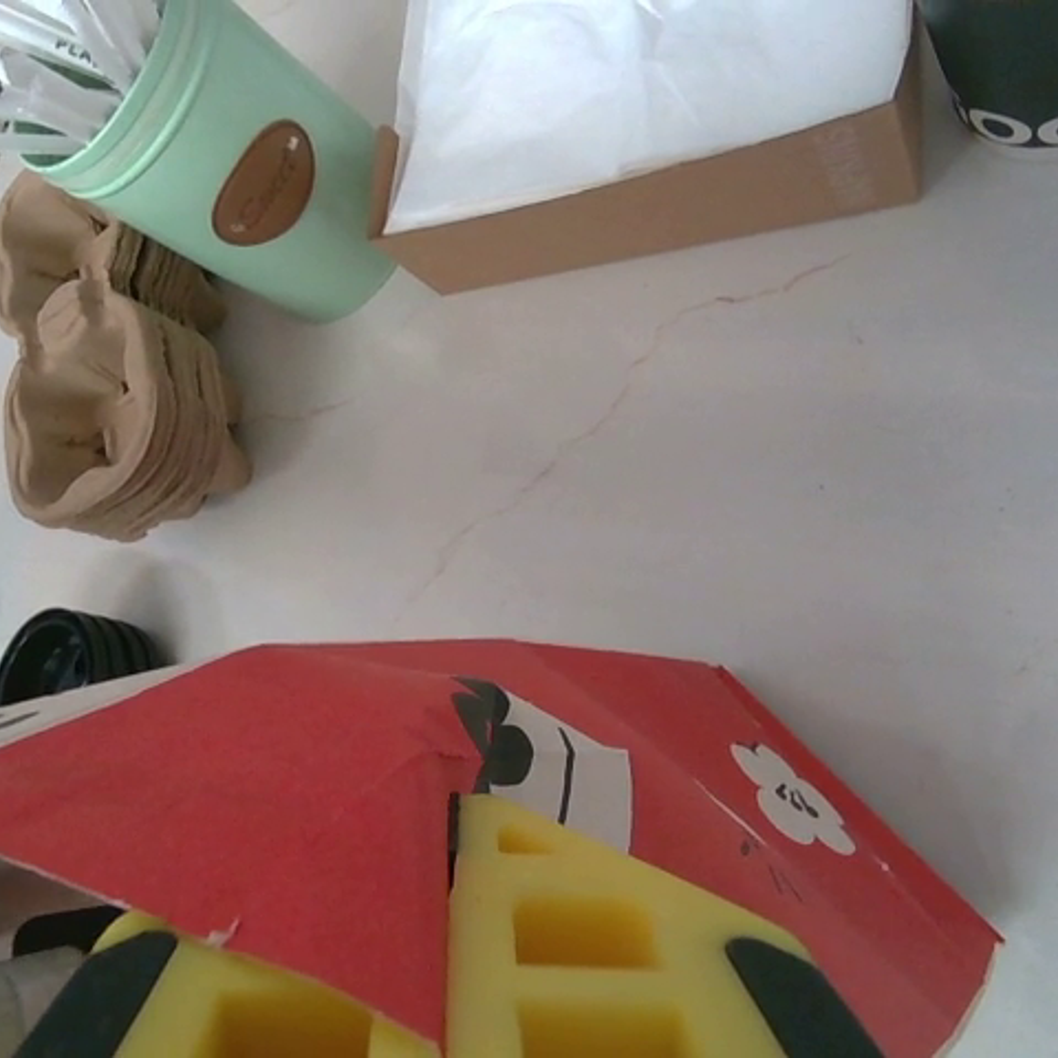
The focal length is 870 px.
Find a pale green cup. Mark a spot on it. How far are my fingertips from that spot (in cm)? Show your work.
Where the fingertips would meet: pixel (448, 838), depth ≈ 9.4 cm
Pale green cup: pixel (232, 155), depth ≈ 35.3 cm
Forward = object depth − fingertip depth = 35.3 − 9.4 = 25.9 cm
Right of the fingertips ≈ -8.5 cm
Down from the fingertips ≈ -18.7 cm
Straight-line distance = √(forward² + right² + down²) = √(25.9² + (-8.5)² + (-18.7)²) = 33.1 cm
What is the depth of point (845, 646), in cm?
28.5
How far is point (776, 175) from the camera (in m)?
0.30
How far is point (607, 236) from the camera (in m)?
0.35
